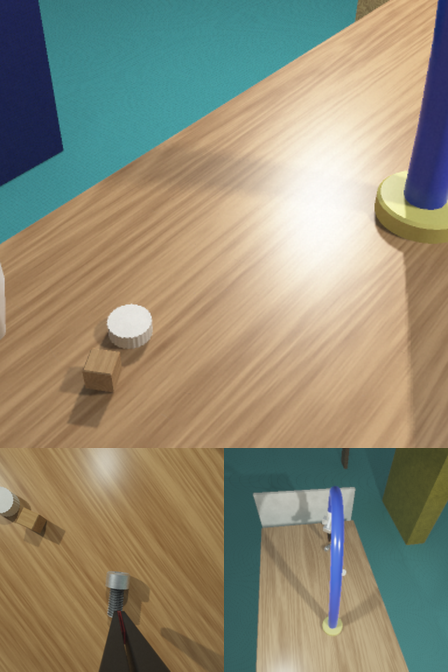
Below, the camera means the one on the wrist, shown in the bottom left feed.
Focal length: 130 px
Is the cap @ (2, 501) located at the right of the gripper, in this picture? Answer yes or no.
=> no
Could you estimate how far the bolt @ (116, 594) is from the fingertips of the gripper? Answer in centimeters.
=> roughly 3.1 centimeters
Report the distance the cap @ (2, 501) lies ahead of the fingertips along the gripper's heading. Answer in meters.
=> roughly 0.037 meters
